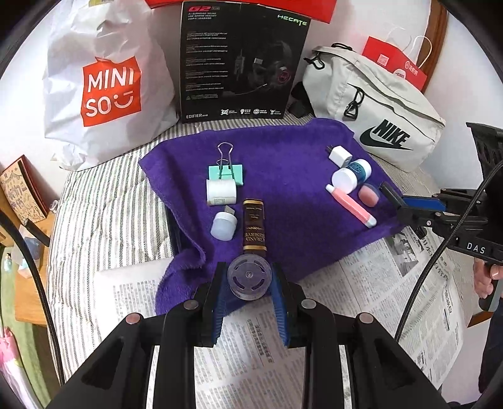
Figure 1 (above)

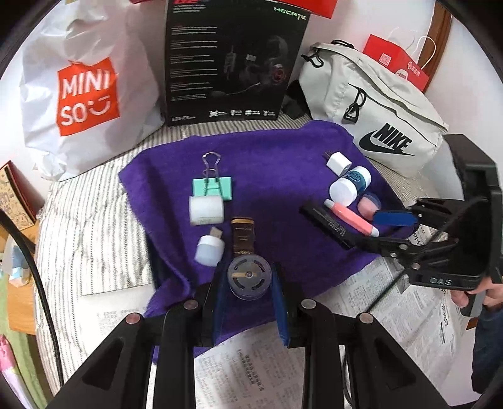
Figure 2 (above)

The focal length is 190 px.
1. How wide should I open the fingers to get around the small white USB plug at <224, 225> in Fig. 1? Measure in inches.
approx. 0.9 inches
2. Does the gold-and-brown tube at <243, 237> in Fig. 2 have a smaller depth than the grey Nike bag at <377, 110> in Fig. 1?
yes
